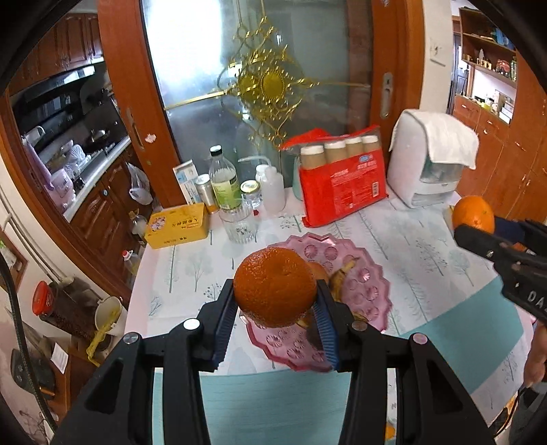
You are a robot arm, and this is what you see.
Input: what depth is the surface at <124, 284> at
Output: 118.5 centimeters.
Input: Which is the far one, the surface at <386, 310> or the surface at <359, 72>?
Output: The surface at <359, 72>.
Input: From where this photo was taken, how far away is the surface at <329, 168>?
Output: 46.1 centimeters.
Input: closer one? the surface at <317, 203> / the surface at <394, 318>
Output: The surface at <394, 318>.
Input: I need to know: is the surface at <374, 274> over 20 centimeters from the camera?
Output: Yes.
